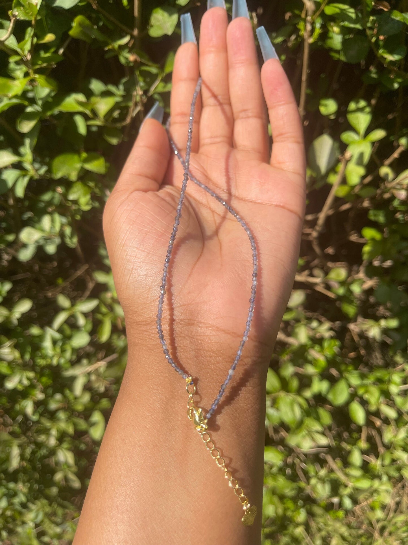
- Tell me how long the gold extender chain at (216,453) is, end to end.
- 2.7 inches
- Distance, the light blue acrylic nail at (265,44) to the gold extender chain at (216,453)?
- 7.4 inches
